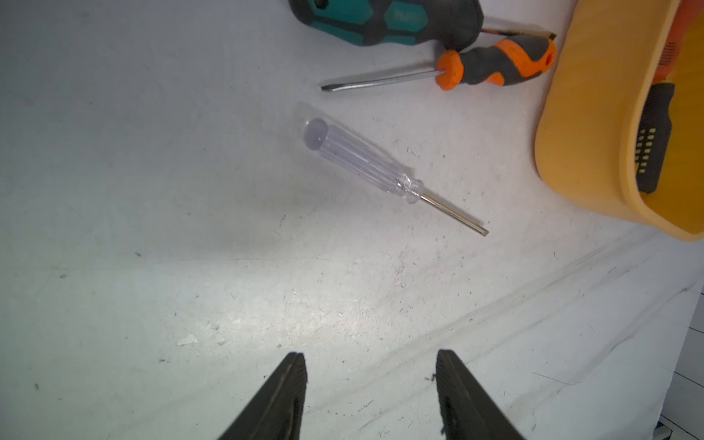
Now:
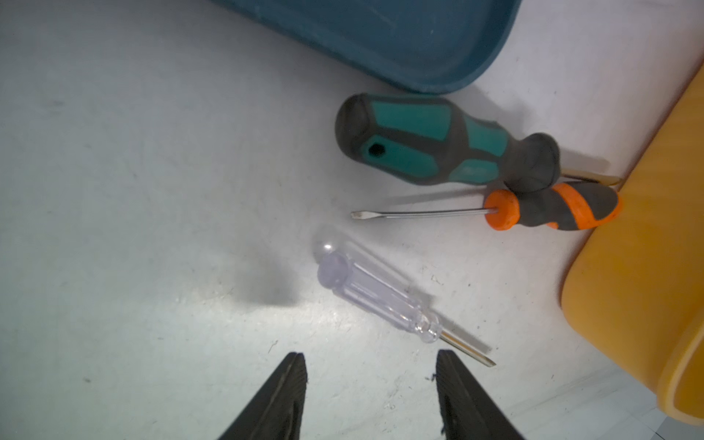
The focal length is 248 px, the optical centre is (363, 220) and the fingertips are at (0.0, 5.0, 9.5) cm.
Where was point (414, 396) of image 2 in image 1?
[421, 274]
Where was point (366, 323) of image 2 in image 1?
[359, 197]
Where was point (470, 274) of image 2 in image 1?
[442, 146]
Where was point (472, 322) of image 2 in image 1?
[456, 194]
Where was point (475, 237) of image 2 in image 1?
[436, 108]
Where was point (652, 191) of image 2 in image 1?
[584, 35]
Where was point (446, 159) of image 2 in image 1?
[378, 1]
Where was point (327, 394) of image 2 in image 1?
[339, 271]
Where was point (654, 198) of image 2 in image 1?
[587, 38]
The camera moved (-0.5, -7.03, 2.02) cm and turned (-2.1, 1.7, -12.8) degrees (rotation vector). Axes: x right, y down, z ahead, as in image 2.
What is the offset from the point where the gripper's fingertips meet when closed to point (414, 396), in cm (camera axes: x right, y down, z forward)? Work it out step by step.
Match in image 1: (421, 274)
Lens distortion: small
Corrected for the turn = (421, 274) rotated by (2.1, -1.7, 12.8) degrees = (401, 275)
Parallax in y = 275 - 396 = -121 px
Pixels from centre = 275 - 220 = 55 px
Depth = (focal length * move down - pixels from centre * move ahead) / parallax = (248 * (-7.03) - 55 * 2.02) / (-121) = (-1743.44 - 111.1) / (-121) = -1854.54 / (-121) = 15.3 cm
Right of the camera ~ 3.1 cm
Down from the camera ~ 10.2 cm
From the fingertips = (right, down, depth) - fingertips = (3.1, 10.2, 15.3) - (0.0, 5.0, 9.5) = (3.1, 5.2, 5.8) cm
Between the fingers? no
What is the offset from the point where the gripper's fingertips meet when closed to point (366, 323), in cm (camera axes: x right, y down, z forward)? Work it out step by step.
Match in image 1: (359, 197)
Lens distortion: small
Corrected for the turn = (359, 197) rotated by (2.1, -1.7, 12.8) degrees = (358, 187)
Parallax in y = 187 - 323 = -136 px
Pixels from centre = 187 - 220 = -33 px
Depth = (focal length * move down - pixels from centre * move ahead) / parallax = (248 * (-7.03) - (-33) * 2.02) / (-136) = (-1743.44 - (-66.66)) / (-136) = -1676.78 / (-136) = 12.3 cm
Right of the camera ~ 0.2 cm
Down from the camera ~ 4.8 cm
From the fingertips = (right, down, depth) - fingertips = (0.2, 4.8, 12.3) - (0.0, 5.0, 9.5) = (0.2, -0.2, 2.8) cm
Between the fingers? no
